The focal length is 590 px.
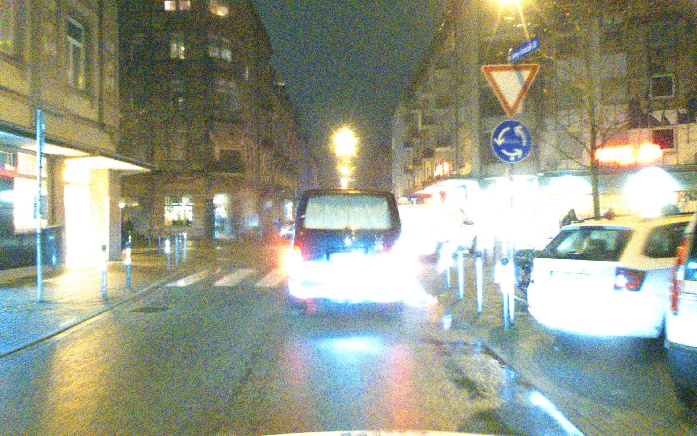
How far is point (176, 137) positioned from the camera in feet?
138

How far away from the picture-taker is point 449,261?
40.8 feet

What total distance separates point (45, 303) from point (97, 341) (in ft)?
12.0

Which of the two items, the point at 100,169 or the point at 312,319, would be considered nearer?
the point at 312,319

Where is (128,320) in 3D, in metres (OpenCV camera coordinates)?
(-3.37, 1.50, 8.76)

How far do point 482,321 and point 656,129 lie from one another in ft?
93.5

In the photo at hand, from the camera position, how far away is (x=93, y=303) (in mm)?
10205

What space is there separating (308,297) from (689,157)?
29769 millimetres

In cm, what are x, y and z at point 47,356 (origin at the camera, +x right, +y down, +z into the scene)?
(-341, 150, 651)

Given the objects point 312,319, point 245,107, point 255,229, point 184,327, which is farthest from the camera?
point 255,229

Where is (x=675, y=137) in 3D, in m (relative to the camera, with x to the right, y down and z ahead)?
(17.41, -3.97, 31.80)

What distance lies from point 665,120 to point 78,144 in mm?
29608

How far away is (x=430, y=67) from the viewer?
8373mm

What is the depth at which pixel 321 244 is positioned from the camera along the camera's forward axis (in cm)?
868

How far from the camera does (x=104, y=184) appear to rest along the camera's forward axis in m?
19.2

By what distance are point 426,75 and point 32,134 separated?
8.89 m

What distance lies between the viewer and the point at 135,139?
138ft

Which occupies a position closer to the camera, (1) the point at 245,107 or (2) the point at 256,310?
(2) the point at 256,310

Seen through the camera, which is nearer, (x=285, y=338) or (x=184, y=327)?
(x=285, y=338)

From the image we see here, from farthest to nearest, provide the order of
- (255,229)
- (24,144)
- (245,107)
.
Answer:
(255,229) > (245,107) > (24,144)

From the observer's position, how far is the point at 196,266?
57.0ft

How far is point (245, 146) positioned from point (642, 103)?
1109 inches

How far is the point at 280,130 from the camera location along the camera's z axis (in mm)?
73449
